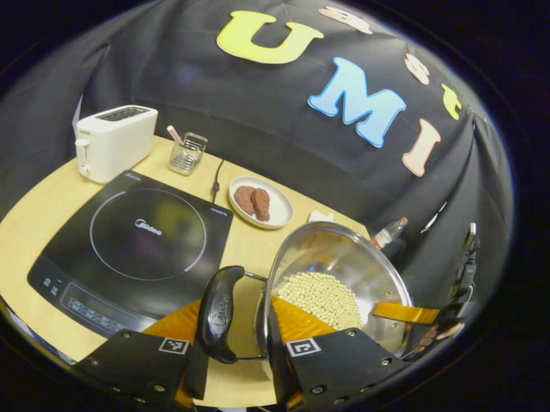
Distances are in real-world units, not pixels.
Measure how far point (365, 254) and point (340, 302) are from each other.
10.2 cm
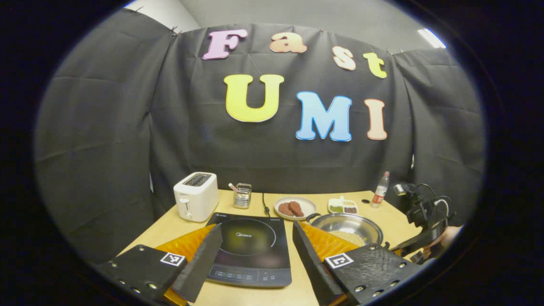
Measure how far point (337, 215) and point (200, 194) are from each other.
58.3 cm
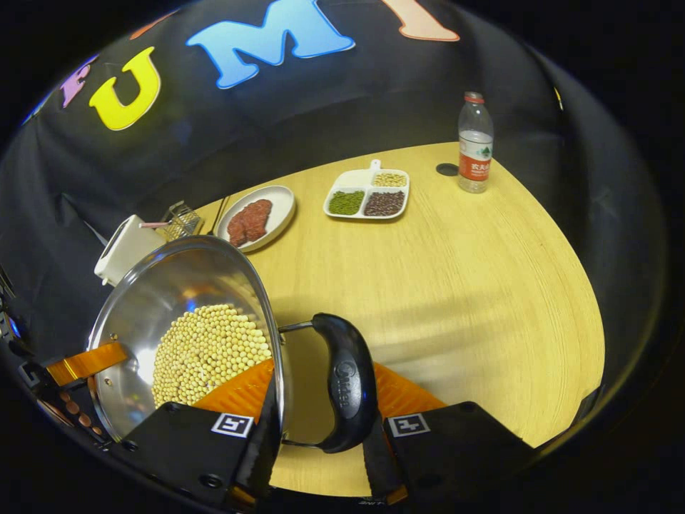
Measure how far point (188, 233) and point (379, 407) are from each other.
65.6 cm
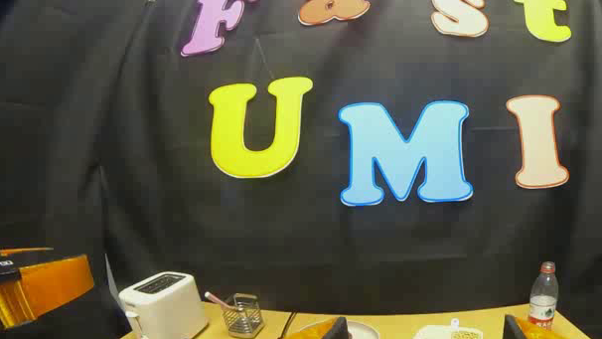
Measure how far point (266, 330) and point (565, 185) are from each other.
99.9 cm
